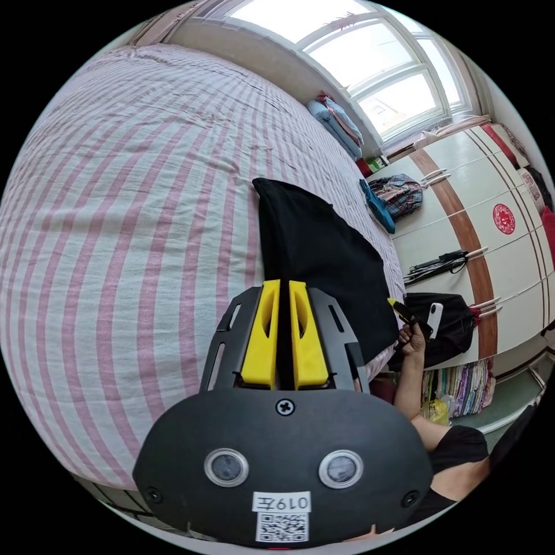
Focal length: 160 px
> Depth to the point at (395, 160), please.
189.4 cm
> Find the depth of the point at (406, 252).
173.2 cm
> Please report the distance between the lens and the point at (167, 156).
18.4 cm
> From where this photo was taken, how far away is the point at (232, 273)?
22.5 cm
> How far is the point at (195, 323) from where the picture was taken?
16.8 cm
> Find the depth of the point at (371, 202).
92.5 cm
